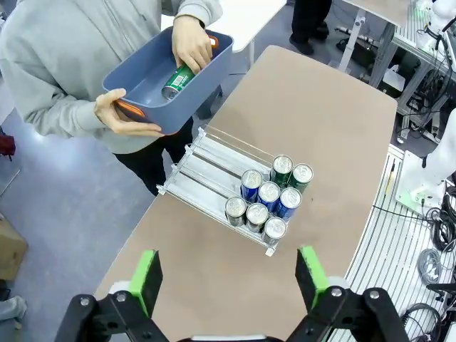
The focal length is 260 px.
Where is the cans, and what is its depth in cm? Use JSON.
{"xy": [268, 194], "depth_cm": 59.2}
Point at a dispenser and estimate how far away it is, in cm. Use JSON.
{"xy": [207, 162], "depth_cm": 78.8}
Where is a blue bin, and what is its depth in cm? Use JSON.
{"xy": [146, 71], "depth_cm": 59.5}
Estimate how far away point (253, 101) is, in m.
0.877
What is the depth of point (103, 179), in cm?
177.0
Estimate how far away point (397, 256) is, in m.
0.758
